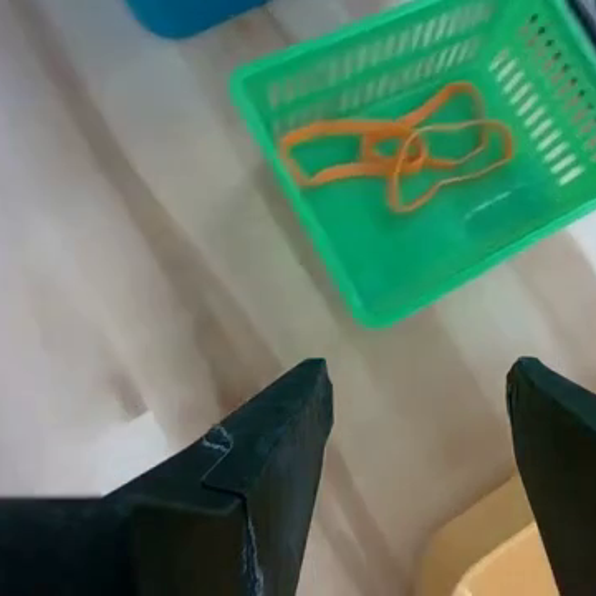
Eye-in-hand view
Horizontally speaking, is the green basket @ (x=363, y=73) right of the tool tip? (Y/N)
N
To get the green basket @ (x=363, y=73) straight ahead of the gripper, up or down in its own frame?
up
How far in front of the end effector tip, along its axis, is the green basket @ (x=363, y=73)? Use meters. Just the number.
0.164
